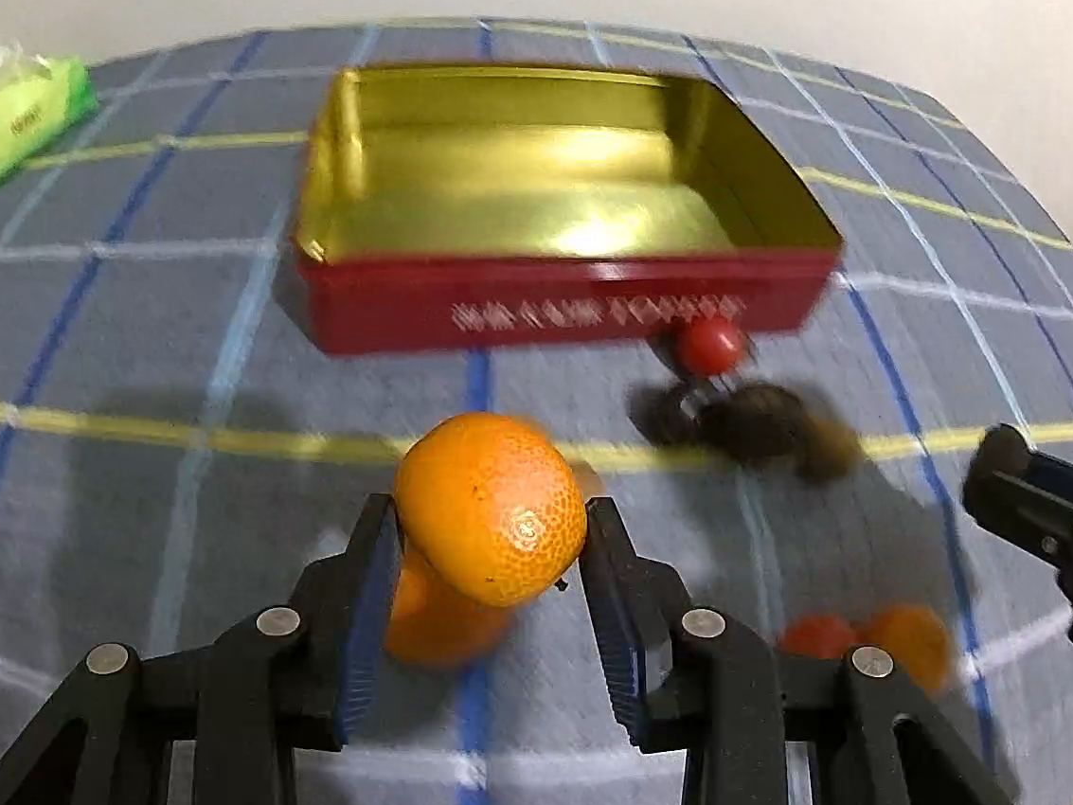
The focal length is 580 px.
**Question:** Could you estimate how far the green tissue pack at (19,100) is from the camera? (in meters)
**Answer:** That's 0.304 meters.

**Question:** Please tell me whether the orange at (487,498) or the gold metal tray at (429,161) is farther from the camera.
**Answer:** The gold metal tray is deeper.

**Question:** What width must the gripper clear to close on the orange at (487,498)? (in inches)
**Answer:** Approximately 1.5 inches.

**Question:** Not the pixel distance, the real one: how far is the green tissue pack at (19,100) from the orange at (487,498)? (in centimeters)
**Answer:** Close to 46.8 centimeters.

